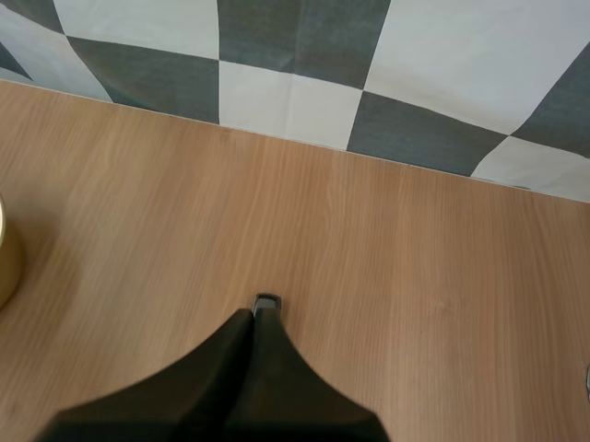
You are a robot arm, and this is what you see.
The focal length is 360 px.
[request] Of the spot at pixel (526, 229) and the spot at pixel (404, 17), which one is farther from the camera?
[reply] The spot at pixel (526, 229)
[request] Of the spot at pixel (407, 381) and the spot at pixel (285, 125), which one is farther from the camera?
[reply] The spot at pixel (285, 125)
[request] Compute the depth of the spot at pixel (125, 46) in camera coordinates.
[reply] 14.8 in
[request] Check whether the distance from the camera to the spot at pixel (159, 52) is below 30 in. (Y/N)
[reply] Y
[request] Please report the distance between the lens and the spot at pixel (109, 156).
[reply] 15.8 in
[request] Tell me the distance between the spot at pixel (125, 46) and the spot at pixel (159, 52).
[reply] 1.4 in
[request] Not the pixel distance, the real one: how far is the spot at pixel (526, 229) from the spot at pixel (407, 381)?
[reply] 9.1 in
